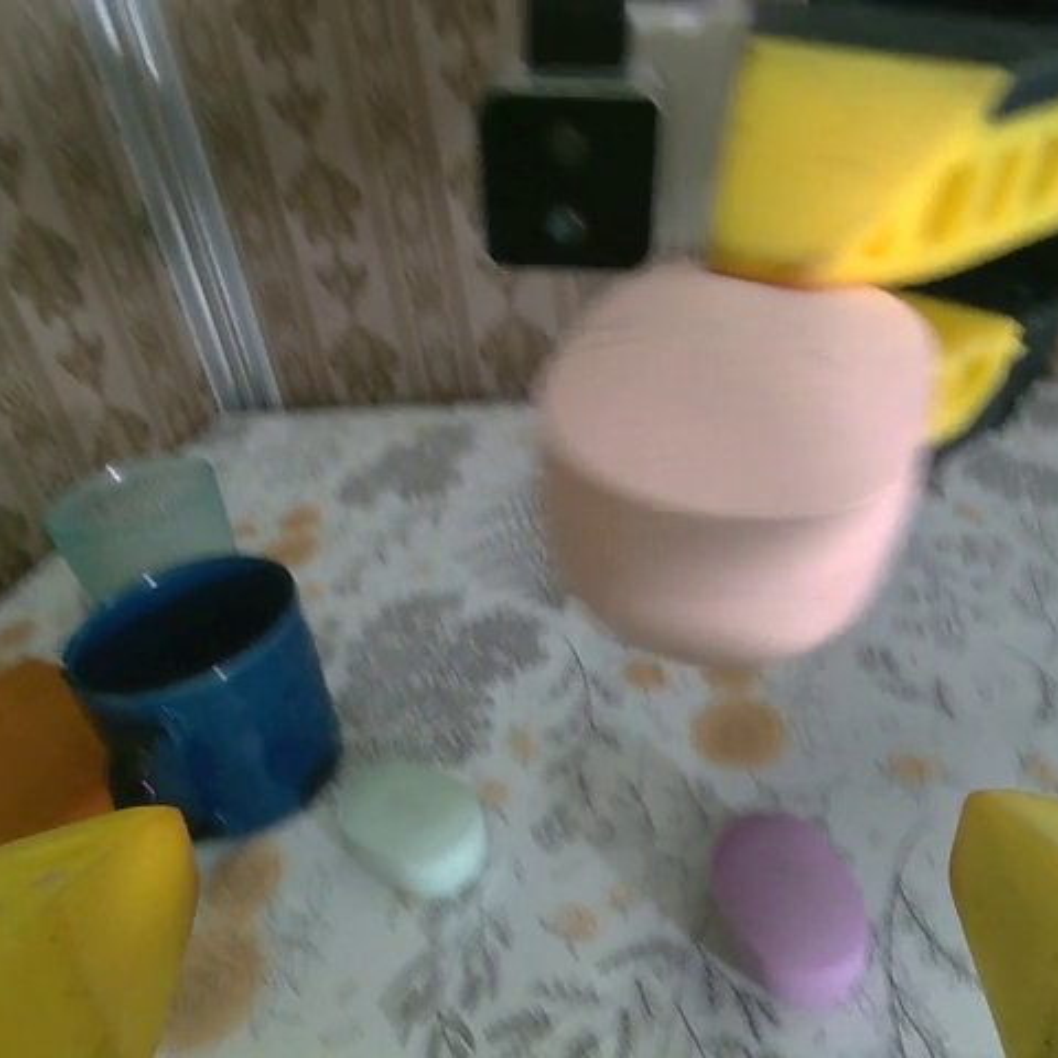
If this photo were rotated 180 degrees, would the blue mug end up right of centre?
=> Yes
If x were measured leftward from the right edge, which of the blue mug and the image centre would have the higher x, the object or the centre?
=> The object
Measuring in pixels up from the bottom edge of the photo, is the blue mug at a greater height than the teal cup?
=> No
In photo terms, if a rope tied to the teal cup is pulled leftwards, does the teal cup move toward the centre or away from the centre?
=> Away from the centre
